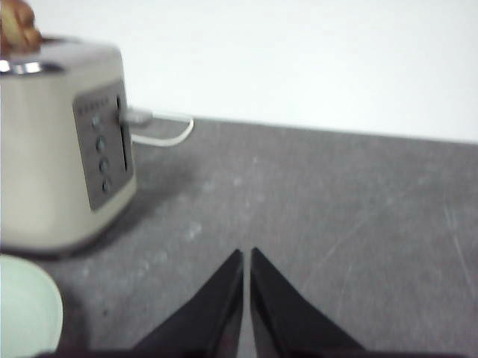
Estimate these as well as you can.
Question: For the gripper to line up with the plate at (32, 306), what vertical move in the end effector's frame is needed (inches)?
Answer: down by 4.7 inches

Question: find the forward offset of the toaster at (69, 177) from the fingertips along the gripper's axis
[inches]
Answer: 6.5 inches

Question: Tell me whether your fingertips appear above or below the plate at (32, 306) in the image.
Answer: above

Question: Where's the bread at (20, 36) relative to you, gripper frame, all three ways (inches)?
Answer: left by 8.3 inches / up by 3.2 inches / forward by 9.3 inches

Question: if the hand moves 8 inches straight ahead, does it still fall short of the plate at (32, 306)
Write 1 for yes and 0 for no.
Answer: 0

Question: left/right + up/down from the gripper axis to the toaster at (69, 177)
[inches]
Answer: left by 5.9 inches / down by 1.2 inches

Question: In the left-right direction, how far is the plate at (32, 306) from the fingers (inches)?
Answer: left by 6.7 inches

